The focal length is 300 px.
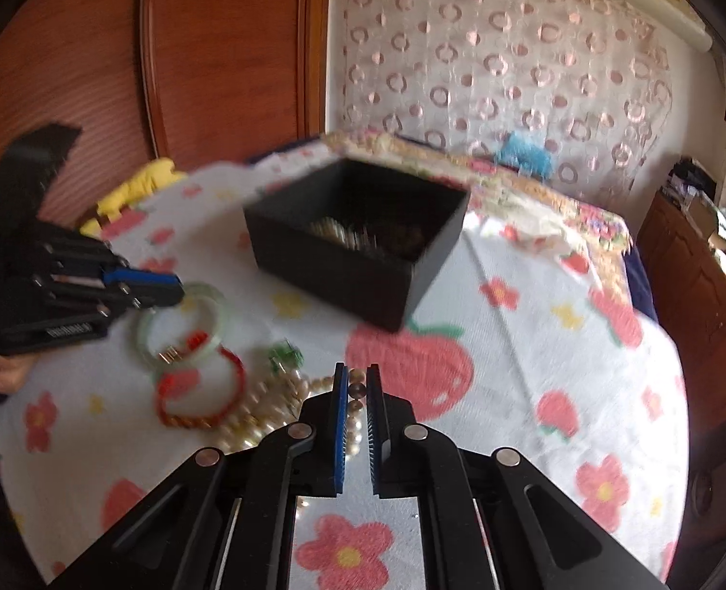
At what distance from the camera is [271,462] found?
0.063 meters

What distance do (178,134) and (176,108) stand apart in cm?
8.9

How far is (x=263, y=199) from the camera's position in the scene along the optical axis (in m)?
0.200

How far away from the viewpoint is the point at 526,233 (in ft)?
2.617

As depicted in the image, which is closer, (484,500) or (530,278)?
(484,500)

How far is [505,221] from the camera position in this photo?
2.831 ft

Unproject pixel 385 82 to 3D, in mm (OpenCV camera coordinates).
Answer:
(162, -1486, 1689)

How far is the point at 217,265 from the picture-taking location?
0.228 m

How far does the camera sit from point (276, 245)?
193mm

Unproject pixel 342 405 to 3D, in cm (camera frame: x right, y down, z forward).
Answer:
(-0.6, 3.6, 9.2)

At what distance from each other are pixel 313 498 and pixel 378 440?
0.241 ft

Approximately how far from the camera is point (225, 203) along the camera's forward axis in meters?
0.305

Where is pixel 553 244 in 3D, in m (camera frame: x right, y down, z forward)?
(0.494, -0.134, 0.649)

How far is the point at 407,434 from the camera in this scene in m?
0.076

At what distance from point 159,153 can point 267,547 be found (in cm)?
98.6

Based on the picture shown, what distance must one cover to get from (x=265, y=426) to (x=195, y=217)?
25.6 cm

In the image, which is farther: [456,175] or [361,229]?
[456,175]

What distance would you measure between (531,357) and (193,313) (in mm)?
240

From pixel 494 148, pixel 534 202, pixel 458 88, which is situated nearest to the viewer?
pixel 534 202

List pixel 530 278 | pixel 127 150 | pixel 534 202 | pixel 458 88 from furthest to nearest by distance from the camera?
pixel 458 88
pixel 534 202
pixel 127 150
pixel 530 278

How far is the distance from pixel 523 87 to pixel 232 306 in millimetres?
2010

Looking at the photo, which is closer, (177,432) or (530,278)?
(177,432)

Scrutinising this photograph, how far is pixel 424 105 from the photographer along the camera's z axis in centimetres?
168.3
